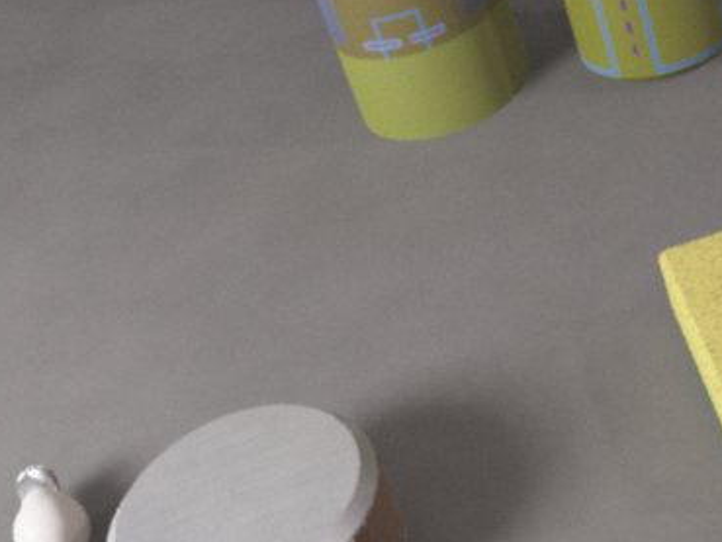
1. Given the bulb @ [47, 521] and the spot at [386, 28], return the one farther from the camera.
The spot at [386, 28]
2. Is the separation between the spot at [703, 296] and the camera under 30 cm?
No
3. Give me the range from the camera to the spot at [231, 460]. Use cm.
Around 46.9 cm
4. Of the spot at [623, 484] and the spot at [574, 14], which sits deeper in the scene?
The spot at [574, 14]
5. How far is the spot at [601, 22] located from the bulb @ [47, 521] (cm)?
Around 29.0 cm
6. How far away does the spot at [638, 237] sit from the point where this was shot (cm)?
Around 55.1 cm
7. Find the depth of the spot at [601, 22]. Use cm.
Around 61.7 cm
